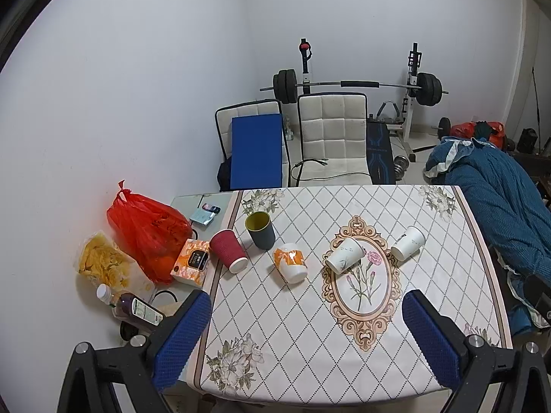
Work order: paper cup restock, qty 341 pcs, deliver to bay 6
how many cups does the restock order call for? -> 341 pcs
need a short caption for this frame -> Gripper over cups on a patterned tablecloth
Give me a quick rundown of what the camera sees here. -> A table with a white diamond-patterned cloth has several cups on it, with bags, a bottle and an orange box off to the left. Two dark gripper arms with blue pads reach in from the bottom. Behind the table are two pale padded chairs, a barbell on a rack and a bed or pile covered in blue fabric.
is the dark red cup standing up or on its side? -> Lying on its side
For a 160 millimetres opening, is the orange-and-white cup at pixel (290, 262) narrow enough? -> yes
What depth would a depth sensor at the camera report for the orange-and-white cup at pixel (290, 262)? -> roughly 602 millimetres
